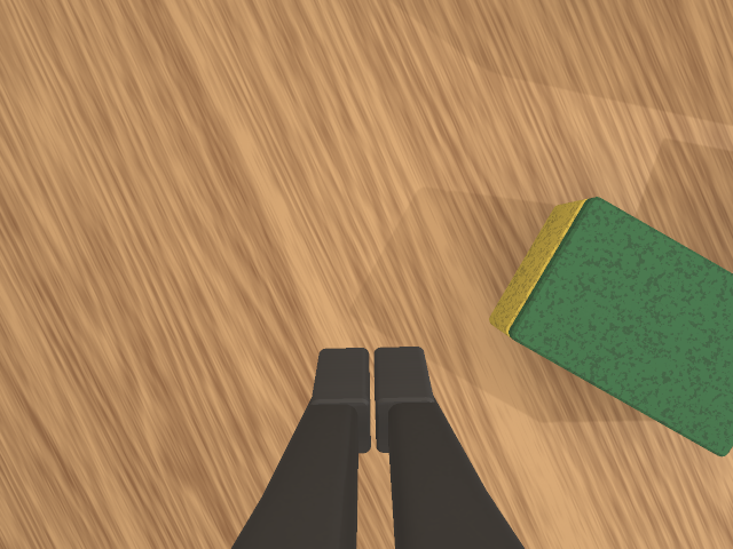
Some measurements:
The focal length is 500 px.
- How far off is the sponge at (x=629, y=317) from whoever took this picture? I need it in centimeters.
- 17.6 centimetres.
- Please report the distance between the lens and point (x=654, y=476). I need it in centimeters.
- 21.8 centimetres.
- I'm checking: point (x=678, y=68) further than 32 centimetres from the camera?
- No.
